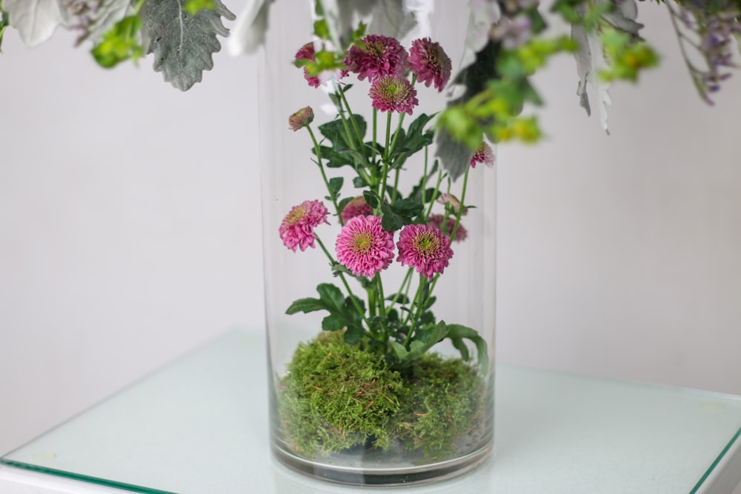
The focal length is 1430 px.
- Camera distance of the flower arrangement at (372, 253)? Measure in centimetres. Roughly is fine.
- 92 cm
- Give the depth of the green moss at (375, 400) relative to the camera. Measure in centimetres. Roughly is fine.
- 95 cm
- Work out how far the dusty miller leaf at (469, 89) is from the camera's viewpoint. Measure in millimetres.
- 798 mm
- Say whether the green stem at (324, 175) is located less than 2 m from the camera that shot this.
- Yep
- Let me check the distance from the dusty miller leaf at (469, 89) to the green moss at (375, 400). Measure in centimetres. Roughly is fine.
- 25 cm
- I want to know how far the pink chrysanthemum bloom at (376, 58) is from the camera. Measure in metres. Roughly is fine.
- 0.90 m
